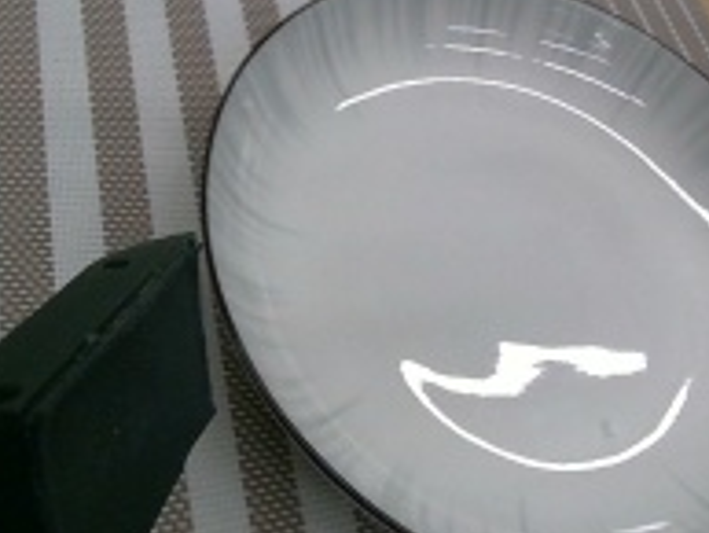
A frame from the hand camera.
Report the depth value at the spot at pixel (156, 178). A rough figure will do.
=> 21 centimetres
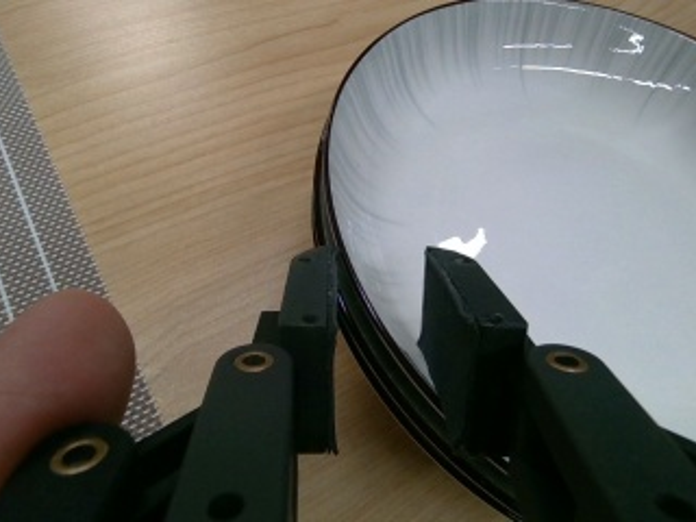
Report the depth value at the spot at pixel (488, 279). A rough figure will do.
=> 9 centimetres
